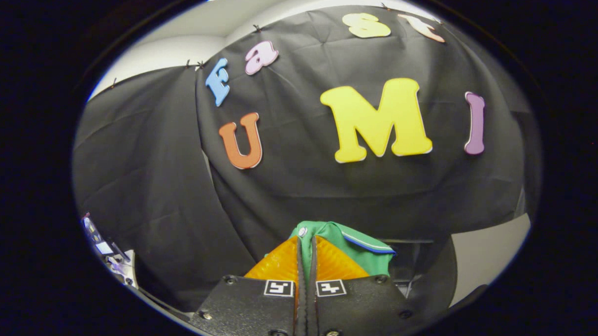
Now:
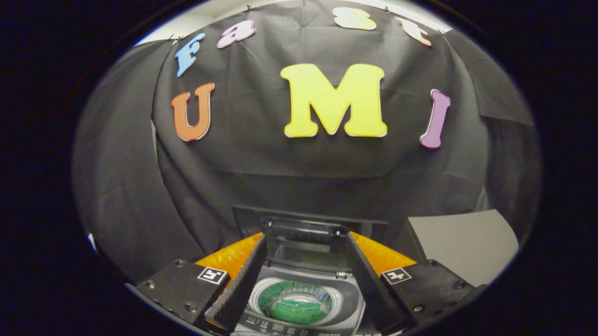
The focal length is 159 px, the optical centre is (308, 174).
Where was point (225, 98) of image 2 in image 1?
[272, 127]
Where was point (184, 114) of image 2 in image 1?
[234, 144]
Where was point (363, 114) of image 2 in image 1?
[408, 132]
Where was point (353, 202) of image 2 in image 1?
[405, 218]
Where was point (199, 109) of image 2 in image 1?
[248, 138]
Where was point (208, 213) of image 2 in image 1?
[265, 232]
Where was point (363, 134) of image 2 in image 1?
[410, 153]
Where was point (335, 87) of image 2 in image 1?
[376, 108]
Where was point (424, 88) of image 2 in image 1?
[459, 93]
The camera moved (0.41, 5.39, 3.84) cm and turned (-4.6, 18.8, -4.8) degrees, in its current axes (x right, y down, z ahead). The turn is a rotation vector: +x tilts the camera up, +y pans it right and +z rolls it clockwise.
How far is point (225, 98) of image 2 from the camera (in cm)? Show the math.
In image 1: (272, 127)
Lens distortion: too large to triangulate
Depth: about 52.7 cm
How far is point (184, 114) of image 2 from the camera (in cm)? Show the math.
In image 1: (234, 144)
Lens distortion: too large to triangulate
Depth: about 56.2 cm
